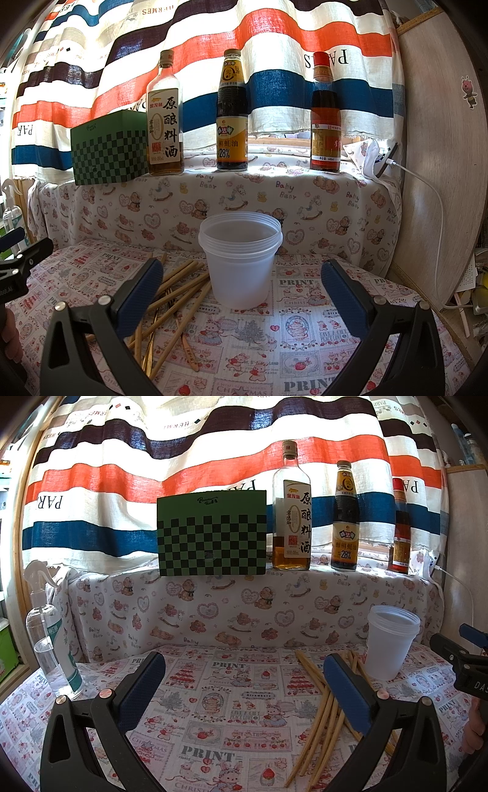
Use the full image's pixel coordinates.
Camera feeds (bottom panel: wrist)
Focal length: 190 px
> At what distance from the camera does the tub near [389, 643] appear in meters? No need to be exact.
About 0.20 meters
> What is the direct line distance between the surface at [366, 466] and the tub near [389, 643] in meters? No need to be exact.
About 0.34 meters
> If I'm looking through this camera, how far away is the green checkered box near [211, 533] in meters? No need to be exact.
About 0.26 meters
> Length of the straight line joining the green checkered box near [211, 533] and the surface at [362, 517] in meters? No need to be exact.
About 0.31 meters
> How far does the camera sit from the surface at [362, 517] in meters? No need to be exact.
About 0.31 meters
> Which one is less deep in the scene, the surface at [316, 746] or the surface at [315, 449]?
The surface at [316, 746]
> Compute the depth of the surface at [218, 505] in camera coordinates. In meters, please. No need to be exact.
About 0.25 meters
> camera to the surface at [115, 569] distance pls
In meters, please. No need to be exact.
About 0.32 meters
